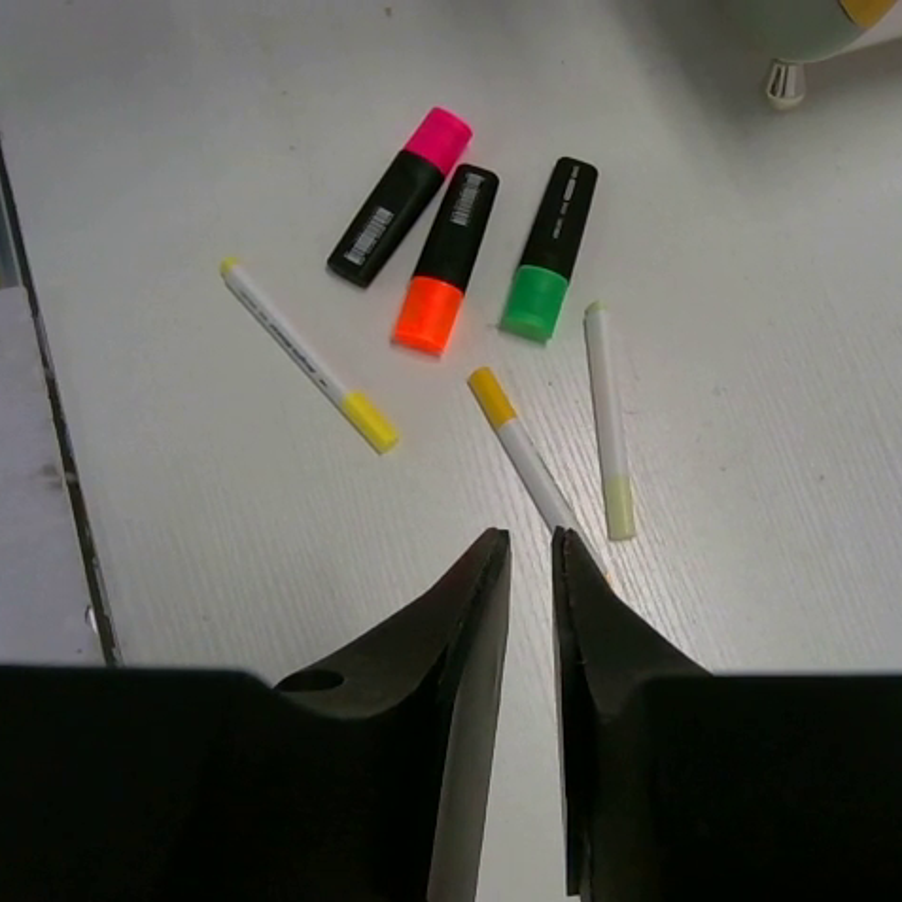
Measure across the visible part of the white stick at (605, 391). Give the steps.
Physical size ≈ 12.3 cm
Edge pixels: (596, 303), (622, 540)
Size in the image = √((622 − 596)² + (540 − 303)²) = 238 px
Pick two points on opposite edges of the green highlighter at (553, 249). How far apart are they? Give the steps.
Physical size ≈ 2.5 cm
Edge pixels: (528, 241), (575, 256)
Size in the image = √((575 − 528)² + (256 − 241)²) = 49 px
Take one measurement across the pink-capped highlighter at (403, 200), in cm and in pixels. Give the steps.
Physical size ≈ 2.5 cm
Edge pixels: (379, 184), (420, 211)
Size in the image = √((420 − 379)² + (211 − 184)²) = 49 px
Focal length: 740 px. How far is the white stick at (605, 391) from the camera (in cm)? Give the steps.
Depth = focal length × physical size / size in the image = 740 × 12.3 / 238 = 38.2 cm
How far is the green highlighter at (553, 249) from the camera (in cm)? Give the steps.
Depth = focal length × physical size / size in the image = 740 × 2.5 / 49 = 37.8 cm
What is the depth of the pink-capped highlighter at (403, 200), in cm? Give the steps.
Depth = focal length × physical size / size in the image = 740 × 2.5 / 49 = 37.8 cm
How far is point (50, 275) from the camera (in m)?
0.349
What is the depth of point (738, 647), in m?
0.359
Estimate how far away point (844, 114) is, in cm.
45.1
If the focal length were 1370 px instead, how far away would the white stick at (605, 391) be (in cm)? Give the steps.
Depth = focal length × physical size / size in the image = 1370 × 12.3 / 238 = 70.8 cm
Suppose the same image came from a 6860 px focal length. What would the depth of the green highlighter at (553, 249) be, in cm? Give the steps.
Depth = focal length × physical size / size in the image = 6860 × 2.5 / 49 = 350.0 cm
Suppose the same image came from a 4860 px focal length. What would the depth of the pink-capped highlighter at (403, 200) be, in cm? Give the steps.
Depth = focal length × physical size / size in the image = 4860 × 2.5 / 49 = 248.0 cm
